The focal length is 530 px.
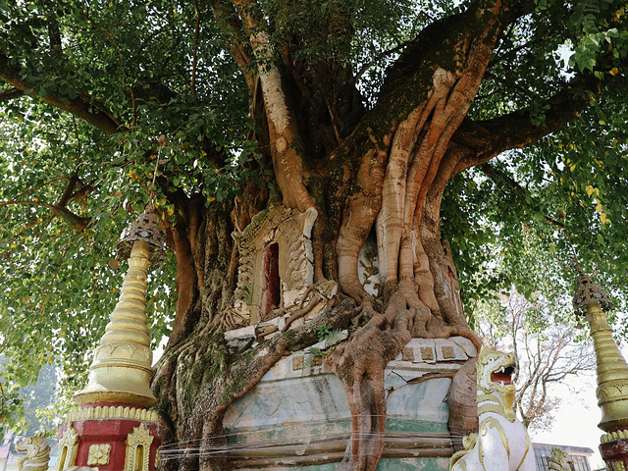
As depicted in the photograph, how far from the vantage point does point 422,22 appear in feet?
28.7

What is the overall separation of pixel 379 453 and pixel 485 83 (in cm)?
716

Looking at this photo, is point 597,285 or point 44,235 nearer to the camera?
point 597,285

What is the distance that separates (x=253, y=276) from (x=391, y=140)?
2370 mm

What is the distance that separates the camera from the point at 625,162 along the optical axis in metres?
7.24

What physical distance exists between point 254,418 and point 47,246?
5571mm

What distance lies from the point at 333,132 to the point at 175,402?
4126 mm

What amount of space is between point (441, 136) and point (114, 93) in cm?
452

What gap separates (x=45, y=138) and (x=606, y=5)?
335 inches

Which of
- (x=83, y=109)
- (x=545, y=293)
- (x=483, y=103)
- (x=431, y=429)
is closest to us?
(x=431, y=429)

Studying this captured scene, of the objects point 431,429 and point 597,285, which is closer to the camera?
point 431,429

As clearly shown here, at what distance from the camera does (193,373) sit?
578 centimetres

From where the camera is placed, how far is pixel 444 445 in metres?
4.86

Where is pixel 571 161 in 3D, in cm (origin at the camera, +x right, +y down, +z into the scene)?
(376, -108, 775)

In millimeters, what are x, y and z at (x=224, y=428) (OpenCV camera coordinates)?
(-905, 1943, 5333)

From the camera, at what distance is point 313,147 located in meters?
7.48

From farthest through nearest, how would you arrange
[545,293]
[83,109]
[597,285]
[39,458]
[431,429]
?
[545,293], [83,109], [597,285], [431,429], [39,458]

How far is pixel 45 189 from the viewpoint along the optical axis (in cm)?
937

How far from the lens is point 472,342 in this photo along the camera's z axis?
543 cm

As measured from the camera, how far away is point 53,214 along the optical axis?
8.73m

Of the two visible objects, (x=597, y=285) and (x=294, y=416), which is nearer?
(x=294, y=416)

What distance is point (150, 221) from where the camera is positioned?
4.57m

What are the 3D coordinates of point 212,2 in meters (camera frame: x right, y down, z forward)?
(-1.47, -3.37, 7.66)
